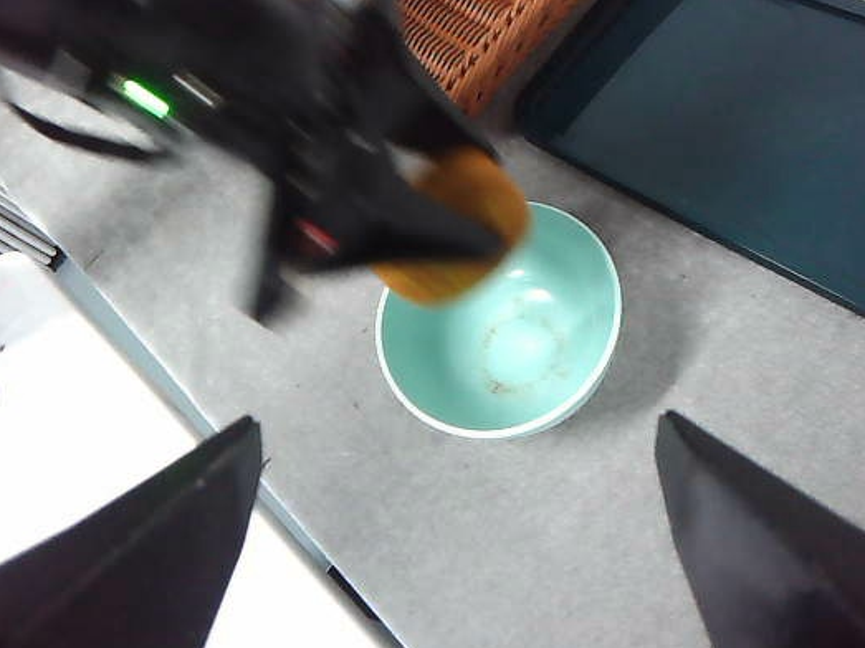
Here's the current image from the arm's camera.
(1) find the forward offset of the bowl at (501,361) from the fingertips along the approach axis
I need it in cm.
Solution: The bowl: 24.6 cm.
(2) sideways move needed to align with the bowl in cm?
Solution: That's 2.3 cm right.
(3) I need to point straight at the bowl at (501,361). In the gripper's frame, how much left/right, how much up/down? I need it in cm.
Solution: Go 2.3 cm right and 12.3 cm down.
